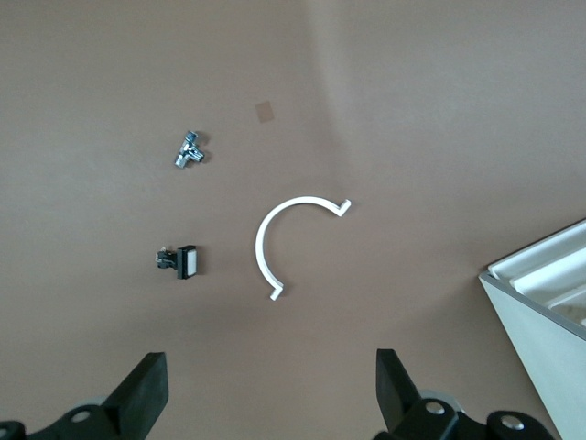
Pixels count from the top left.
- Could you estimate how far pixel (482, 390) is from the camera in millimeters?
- About 593 mm
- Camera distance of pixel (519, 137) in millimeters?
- About 538 mm
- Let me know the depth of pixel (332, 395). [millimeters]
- About 607 mm
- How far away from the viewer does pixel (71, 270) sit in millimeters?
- About 604 mm
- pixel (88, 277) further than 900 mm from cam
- No
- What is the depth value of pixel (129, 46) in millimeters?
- About 550 mm
